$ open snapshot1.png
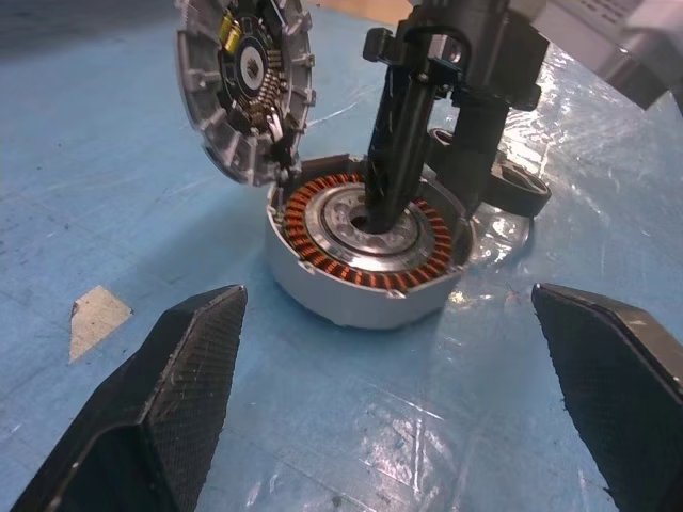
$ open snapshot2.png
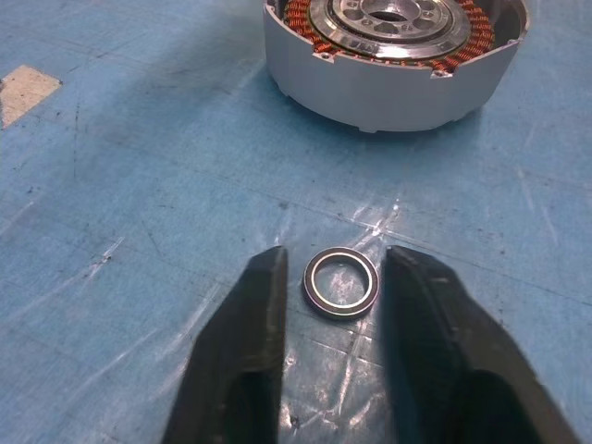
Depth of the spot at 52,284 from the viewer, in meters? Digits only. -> 0.097
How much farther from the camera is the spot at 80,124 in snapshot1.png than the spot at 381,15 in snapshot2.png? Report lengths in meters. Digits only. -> 0.138
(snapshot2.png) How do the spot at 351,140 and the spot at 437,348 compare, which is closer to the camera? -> spot at 437,348
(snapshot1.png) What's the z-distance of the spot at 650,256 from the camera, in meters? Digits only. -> 0.247
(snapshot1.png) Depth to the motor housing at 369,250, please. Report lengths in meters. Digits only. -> 0.170
